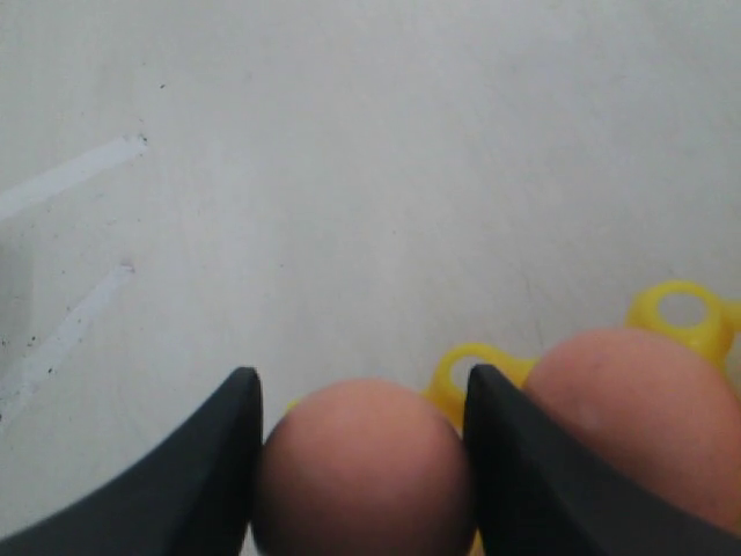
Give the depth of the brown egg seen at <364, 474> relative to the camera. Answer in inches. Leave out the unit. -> 3.5
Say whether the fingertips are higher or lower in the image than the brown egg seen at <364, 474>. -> higher
